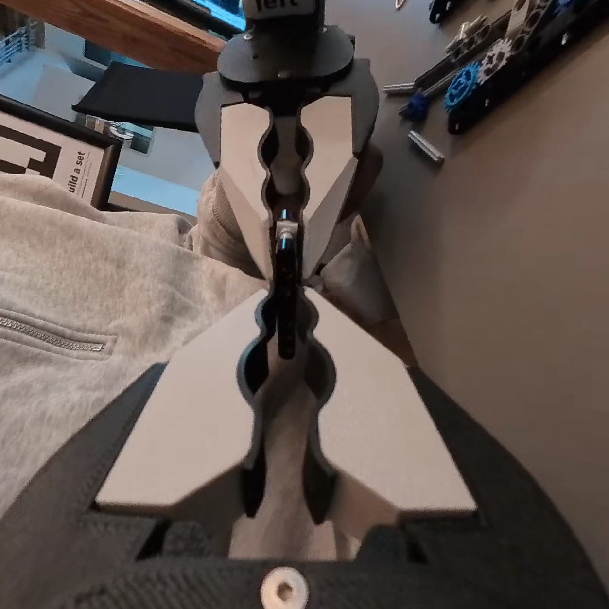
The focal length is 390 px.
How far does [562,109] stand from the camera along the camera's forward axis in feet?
0.475

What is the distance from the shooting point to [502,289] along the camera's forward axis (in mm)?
146

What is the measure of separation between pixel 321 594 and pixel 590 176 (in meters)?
0.141

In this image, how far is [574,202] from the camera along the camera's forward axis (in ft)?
0.428

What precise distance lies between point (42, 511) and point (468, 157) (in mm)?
195

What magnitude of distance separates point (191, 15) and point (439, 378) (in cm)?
91.1

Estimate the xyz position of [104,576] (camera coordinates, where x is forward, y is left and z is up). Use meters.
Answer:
(0.049, 0.026, -0.036)

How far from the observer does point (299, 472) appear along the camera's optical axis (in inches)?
8.89

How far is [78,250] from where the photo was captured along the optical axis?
30.0cm

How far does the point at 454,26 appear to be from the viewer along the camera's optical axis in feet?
0.727

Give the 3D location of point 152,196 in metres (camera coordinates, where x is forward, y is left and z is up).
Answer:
(4.197, 1.642, 1.137)

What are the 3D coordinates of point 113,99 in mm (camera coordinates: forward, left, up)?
(1098, 536, 564)

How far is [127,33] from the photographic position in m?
1.624

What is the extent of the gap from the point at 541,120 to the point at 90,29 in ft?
6.615

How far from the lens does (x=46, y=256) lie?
0.291 meters

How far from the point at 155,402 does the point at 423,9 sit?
0.943 feet

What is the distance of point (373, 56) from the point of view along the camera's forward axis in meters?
0.311
